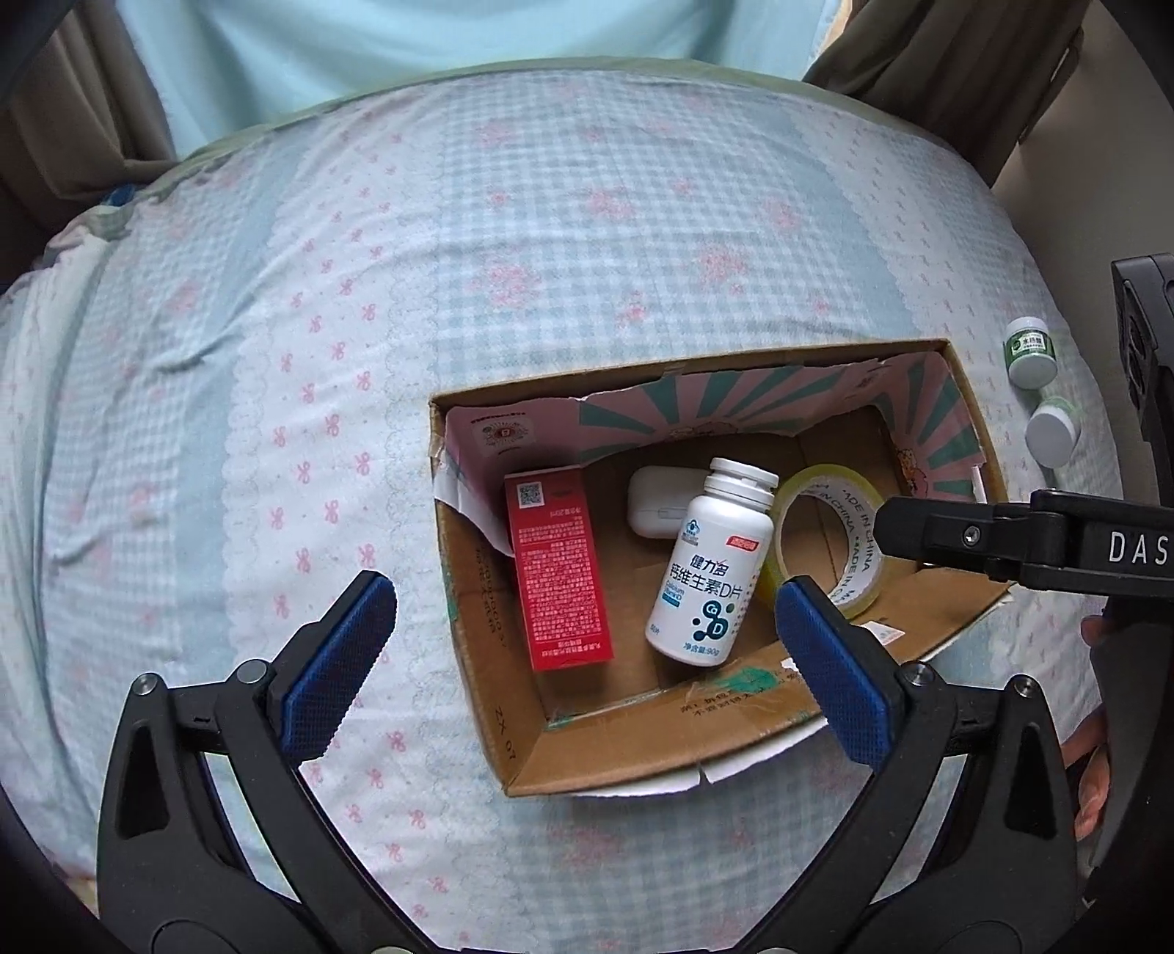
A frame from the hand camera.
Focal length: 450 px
Would you mind estimating how wide the red carton is?
A. 157 mm B. 40 mm C. 80 mm
B. 40 mm
how long the red carton in real life
A. 52 mm B. 103 mm C. 26 mm D. 13 mm
B. 103 mm
How far away from the viewer does the red carton sit?
A. 218 mm B. 105 mm
A. 218 mm
From the camera, how far is the cardboard box seen at (642, 713)?
A. 2028 mm B. 200 mm C. 937 mm D. 433 mm
B. 200 mm
distance from the red carton seen at (560, 588) to the cardboard box seen at (642, 713)?
A. 16 mm B. 36 mm C. 79 mm
C. 79 mm
